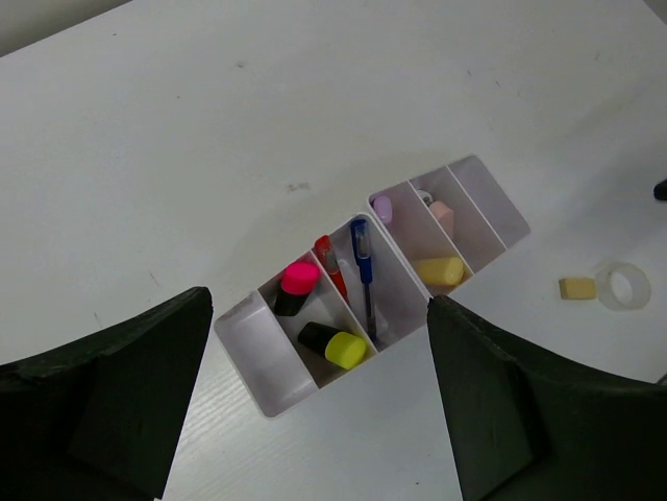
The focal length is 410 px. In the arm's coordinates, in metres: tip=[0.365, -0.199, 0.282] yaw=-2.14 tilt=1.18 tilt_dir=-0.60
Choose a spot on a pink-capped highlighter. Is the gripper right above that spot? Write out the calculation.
Pink-capped highlighter: at (297, 282)
Spot straight below the gripper: (303, 350)
Gap right in the picture ≈ -0.008 m
Gap up in the picture ≈ 0.045 m
Picture right, in the arm's axes = (cos(yaw), sin(yaw)) = (cos(-2.14), sin(-2.14)) = (-0.539, -0.842)
Picture up, in the arm's axes = (-sin(yaw), cos(yaw)) = (0.842, -0.539)
Move = gap right * picture right + gap up * picture up = -0.008 * (-0.539, -0.842) + 0.045 * (0.842, -0.539) = (0.042, -0.018) m
New position = tip + move = (0.365, -0.199) + (0.042, -0.018) = (0.407, -0.217) m
Length of the move = sqrt(0.042^2 + (-0.018)^2) = 0.046 m
Lined up (within 0.02 m)? 0.046 >= 0.02, so no
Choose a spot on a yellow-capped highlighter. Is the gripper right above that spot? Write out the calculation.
Yellow-capped highlighter: at (339, 347)
Spot straight below the gripper: (303, 350)
Gap right in the picture ≈ 0.027 m
Gap up in the picture ≈ -0.003 m
Picture right, in the arm's axes = (cos(yaw), sin(yaw)) = (cos(-2.14), sin(-2.14)) = (-0.539, -0.842)
Picture up, in the arm's axes = (-sin(yaw), cos(yaw)) = (0.842, -0.539)
Move = gap right * picture right + gap up * picture up = 0.027 * (-0.539, -0.842) + (-0.003) * (0.842, -0.539) = (-0.017, -0.021) m
New position = tip + move = (0.365, -0.199) + (-0.017, -0.021) = (0.348, -0.220) m
Length of the move = sqrt((-0.017)^2 + (-0.021)^2) = 0.027 m
Lined up (within 0.02 m)? 0.027 >= 0.02, so no
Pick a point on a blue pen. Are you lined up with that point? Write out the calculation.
Blue pen: at (364, 271)
Spot straight below the gripper: (303, 350)
Gap right in the picture ≈ 0.047 m
Gap up in the picture ≈ 0.058 m
Picture right, in the arm's axes = (cos(yaw), sin(yaw)) = (cos(-2.14), sin(-2.14)) = (-0.539, -0.842)
Picture up, in the arm's axes = (-sin(yaw), cos(yaw)) = (0.842, -0.539)
Move = gap right * picture right + gap up * picture up = 0.047 * (-0.539, -0.842) + 0.058 * (0.842, -0.539) = (0.024, -0.071) m
New position = tip + move = (0.365, -0.199) + (0.024, -0.071) = (0.389, -0.270) m
Length of the move = sqrt(0.024^2 + (-0.071)^2) = 0.075 m
Lined up (within 0.02 m)? 0.075 >= 0.02, so no
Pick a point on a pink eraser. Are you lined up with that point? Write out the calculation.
Pink eraser: at (442, 217)
Spot straight below the gripper: (303, 350)
Gap right in the picture ≈ 0.116 m
Gap up in the picture ≈ 0.110 m
Picture right, in the arm's axes = (cos(yaw), sin(yaw)) = (cos(-2.14), sin(-2.14)) = (-0.539, -0.842)
Picture up, in the arm's axes = (-sin(yaw), cos(yaw)) = (0.842, -0.539)
Move = gap right * picture right + gap up * picture up = 0.116 * (-0.539, -0.842) + 0.110 * (0.842, -0.539) = (0.030, -0.157) m
New position = tip + move = (0.365, -0.199) + (0.030, -0.157) = (0.395, -0.356) m
Length of the move = sqrt(0.030^2 + (-0.157)^2) = 0.160 m
Lined up (within 0.02 m)? 0.160 >= 0.02, so no
